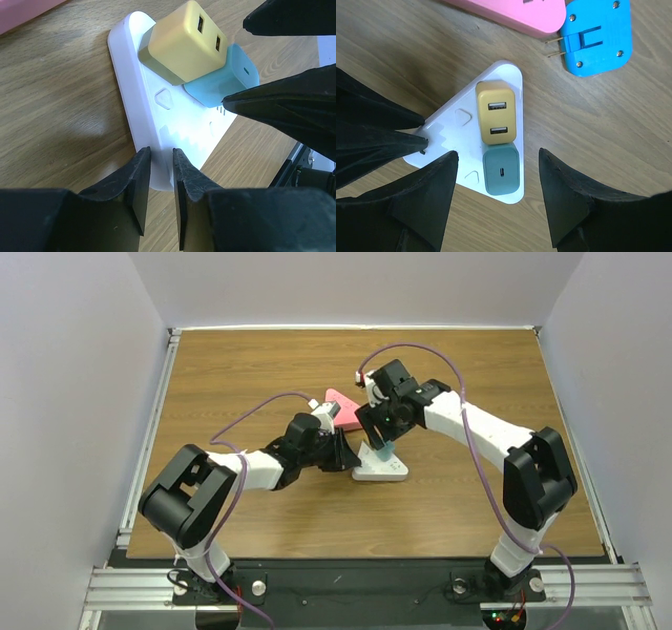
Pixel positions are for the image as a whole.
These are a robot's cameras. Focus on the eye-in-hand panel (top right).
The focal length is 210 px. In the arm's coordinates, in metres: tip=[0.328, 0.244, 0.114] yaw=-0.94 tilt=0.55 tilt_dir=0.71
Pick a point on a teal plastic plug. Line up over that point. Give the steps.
Teal plastic plug: pixel (502, 172)
Going straight down, the gripper lands at: (497, 153)
Error right in the image ~ 0.003 m
Error up in the image ~ -0.017 m
Image right, in the arm's axes = (cos(yaw), sin(yaw)) = (cos(-0.94), sin(-0.94)) = (0.590, -0.808)
Image up, in the arm's axes = (-sin(yaw), cos(yaw)) = (0.808, 0.590)
Move = error right * image right + error up * image up = 0.003 * (0.590, -0.808) + (-0.017) * (0.808, 0.590) = (-0.012, -0.012) m
Target = tip + move = (0.328, 0.244) + (-0.012, -0.012) = (0.316, 0.232) m
Distance to move = sqrt((-0.012)**2 + (-0.012)**2) = 0.017 m
Already lined up (within 0.02 m)? 0.017 < 0.02, so yes
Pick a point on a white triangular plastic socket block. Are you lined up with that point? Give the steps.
White triangular plastic socket block: pixel (497, 73)
Going straight down, the gripper lands at: (497, 153)
Error right in the image ~ -0.002 m
Error up in the image ~ 0.053 m
Image right, in the arm's axes = (cos(yaw), sin(yaw)) = (cos(-0.94), sin(-0.94)) = (0.590, -0.808)
Image up, in the arm's axes = (-sin(yaw), cos(yaw)) = (0.808, 0.590)
Move = error right * image right + error up * image up = -0.002 * (0.590, -0.808) + 0.053 * (0.808, 0.590) = (0.042, 0.033) m
Target = tip + move = (0.328, 0.244) + (0.042, 0.033) = (0.370, 0.277) m
Distance to move = sqrt(0.042**2 + 0.033**2) = 0.053 m
Lined up (within 0.02 m)? 0.053 >= 0.02, so no
